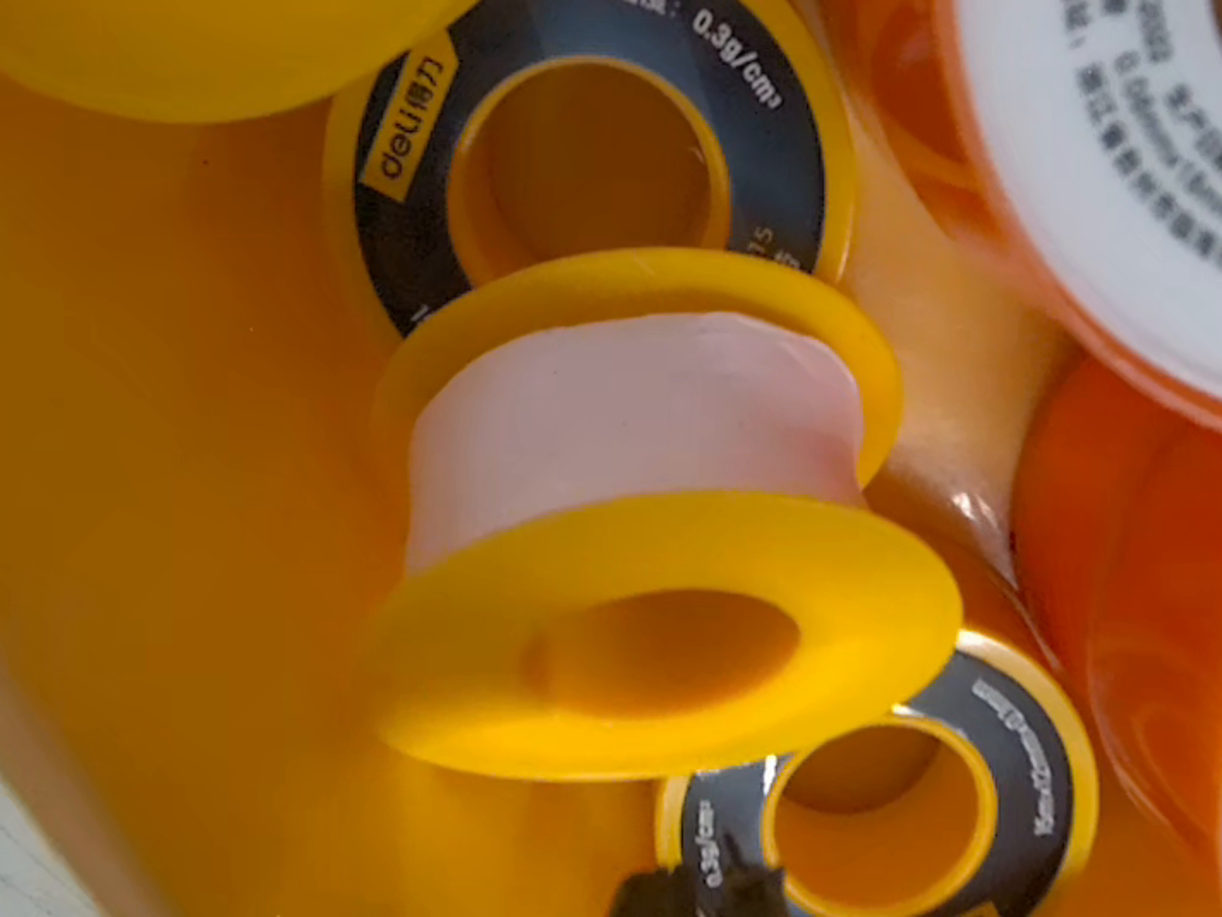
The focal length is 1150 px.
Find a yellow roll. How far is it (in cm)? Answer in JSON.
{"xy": [639, 512], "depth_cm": 8.8}
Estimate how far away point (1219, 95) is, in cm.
8.1
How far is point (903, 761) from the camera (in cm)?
14.4
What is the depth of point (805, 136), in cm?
11.4
